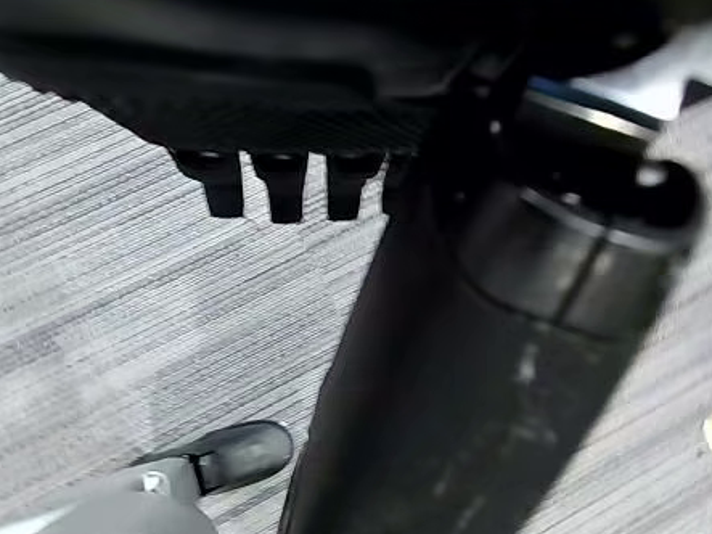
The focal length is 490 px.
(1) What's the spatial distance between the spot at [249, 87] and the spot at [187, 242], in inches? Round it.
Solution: 22 inches
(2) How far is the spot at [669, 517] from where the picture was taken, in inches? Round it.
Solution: 25 inches
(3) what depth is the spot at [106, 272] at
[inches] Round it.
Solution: 22 inches
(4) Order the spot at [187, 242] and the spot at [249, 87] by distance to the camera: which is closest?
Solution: the spot at [249, 87]
